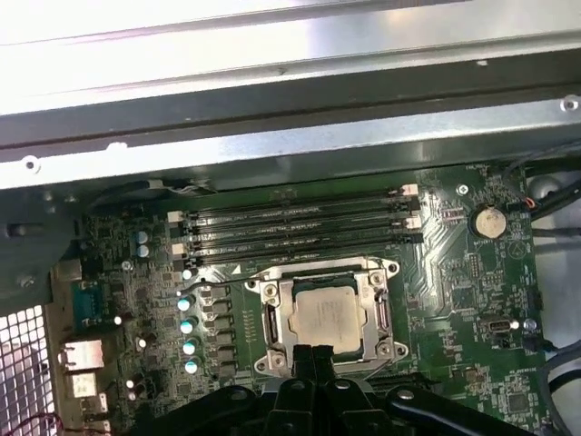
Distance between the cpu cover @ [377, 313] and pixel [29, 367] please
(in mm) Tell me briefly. Close to 201mm.
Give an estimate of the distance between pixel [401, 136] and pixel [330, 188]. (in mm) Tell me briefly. Around 147mm, point to point.
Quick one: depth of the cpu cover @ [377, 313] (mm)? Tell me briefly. 233mm, roughly.
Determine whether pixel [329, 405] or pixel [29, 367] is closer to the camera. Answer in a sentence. Pixel [329, 405] is nearer the lens.
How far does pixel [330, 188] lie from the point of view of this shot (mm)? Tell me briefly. Around 239mm.
